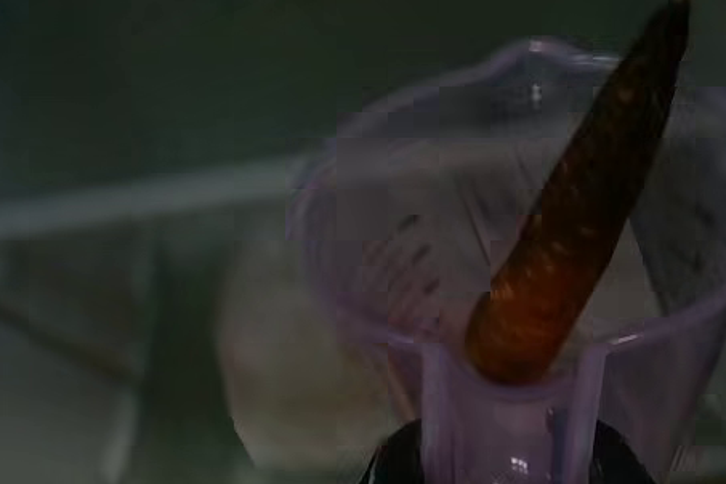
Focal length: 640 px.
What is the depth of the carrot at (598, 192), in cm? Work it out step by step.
True size ≈ 1.2 cm
Edges: (555, 168), (629, 210)
Size in the image = sqrt((629 - 555)^2 + (210 - 168)^2) = 85 px
Distance from the camera = focal length * true size / size in the image = 640 * 1.2 / 85 = 9.0 cm
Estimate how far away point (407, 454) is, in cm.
8.7
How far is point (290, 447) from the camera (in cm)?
41.5
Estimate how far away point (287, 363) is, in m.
0.379
